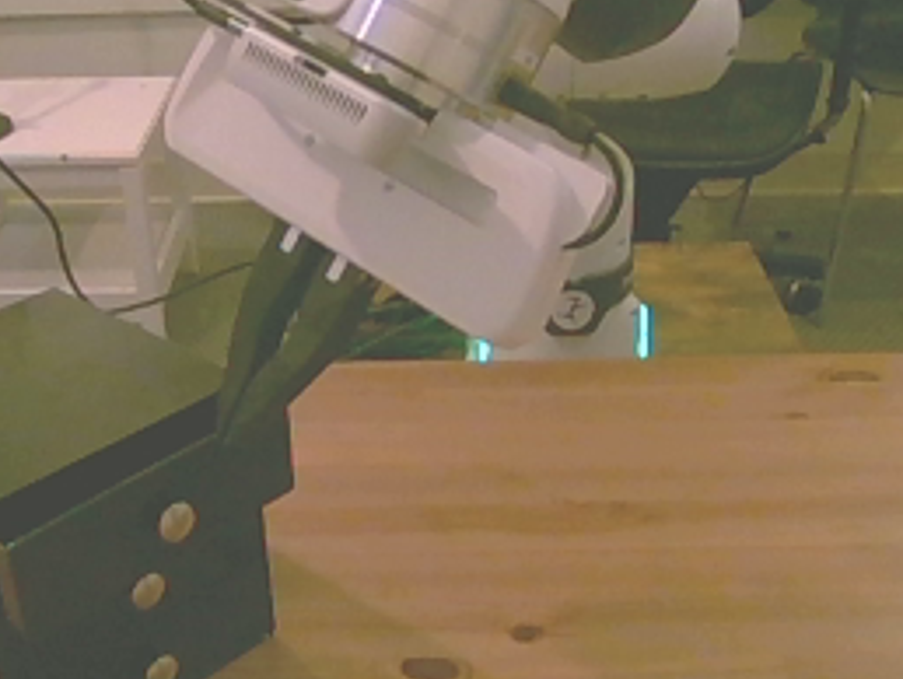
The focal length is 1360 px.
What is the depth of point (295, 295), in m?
0.583
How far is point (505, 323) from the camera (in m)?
0.529
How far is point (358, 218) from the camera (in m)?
0.560
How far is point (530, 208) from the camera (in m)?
0.524
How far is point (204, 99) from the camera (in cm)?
59.9
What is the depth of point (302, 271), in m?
0.584
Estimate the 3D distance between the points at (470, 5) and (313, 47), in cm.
7.5
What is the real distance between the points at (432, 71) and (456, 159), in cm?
3.5
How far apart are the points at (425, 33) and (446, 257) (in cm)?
8.6
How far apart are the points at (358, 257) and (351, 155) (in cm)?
4.3
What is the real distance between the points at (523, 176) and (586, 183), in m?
0.025
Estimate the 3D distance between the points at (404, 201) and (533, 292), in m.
0.068
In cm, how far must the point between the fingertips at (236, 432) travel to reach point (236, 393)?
2.1
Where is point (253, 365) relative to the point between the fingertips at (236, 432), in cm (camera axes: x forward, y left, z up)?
-1.5, -0.9, 2.9
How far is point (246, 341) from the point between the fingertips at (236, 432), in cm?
4.3
